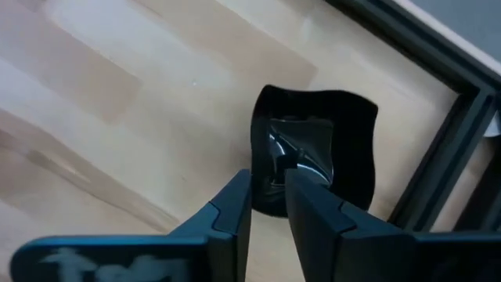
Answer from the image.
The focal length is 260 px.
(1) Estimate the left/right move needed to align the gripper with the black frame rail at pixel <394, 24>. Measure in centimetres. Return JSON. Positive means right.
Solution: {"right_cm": 10.3}
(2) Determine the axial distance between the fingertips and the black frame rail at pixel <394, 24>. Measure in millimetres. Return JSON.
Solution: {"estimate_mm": 122}
